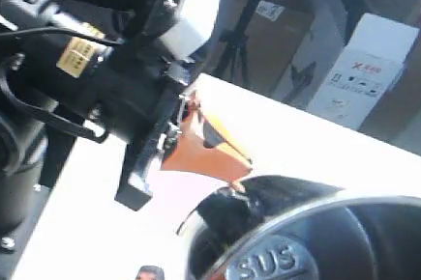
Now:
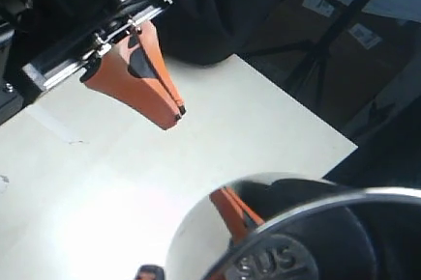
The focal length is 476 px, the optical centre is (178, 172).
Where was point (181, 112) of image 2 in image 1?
[251, 164]
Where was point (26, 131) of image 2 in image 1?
[64, 222]
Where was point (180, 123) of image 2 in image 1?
hidden
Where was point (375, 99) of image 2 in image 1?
[294, 63]
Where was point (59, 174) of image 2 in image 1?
[114, 253]
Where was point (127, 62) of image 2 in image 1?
[202, 138]
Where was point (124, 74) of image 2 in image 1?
[199, 149]
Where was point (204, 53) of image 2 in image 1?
hidden
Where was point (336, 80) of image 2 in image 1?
[253, 56]
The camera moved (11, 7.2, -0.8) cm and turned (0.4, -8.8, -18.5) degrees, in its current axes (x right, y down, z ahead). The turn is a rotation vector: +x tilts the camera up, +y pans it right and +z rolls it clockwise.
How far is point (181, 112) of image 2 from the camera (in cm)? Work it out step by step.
In image 1: (251, 164)
Lens distortion: small
Without the rotation = (251, 164) rotated by (-0.4, 8.8, 18.5) degrees = (325, 203)
Parallax in x = 325 - 181 = 144 px
Pixels from centre = 325 - 178 = 147 px
Depth = (focal length · move right - pixels from centre · move ahead) / parallax = (476 · 11 - 147 · (-0.8)) / 144 = (5236 - (-117.6)) / 144 = 5353.6 / 144 = 37.2 cm
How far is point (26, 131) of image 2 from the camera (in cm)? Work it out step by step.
In image 1: (64, 222)
Lens distortion: small
Without the rotation = (64, 222) rotated by (-0.4, 8.8, 18.5) degrees = (128, 198)
Parallax in x = 128 - 26 = 102 px
Pixels from centre = 128 - 178 = -50 px
Depth = (focal length · move right - pixels from centre · move ahead) / parallax = (476 · 11 - (-50) · (-0.8)) / 102 = (5236 - 40) / 102 = 5196 / 102 = 50.9 cm
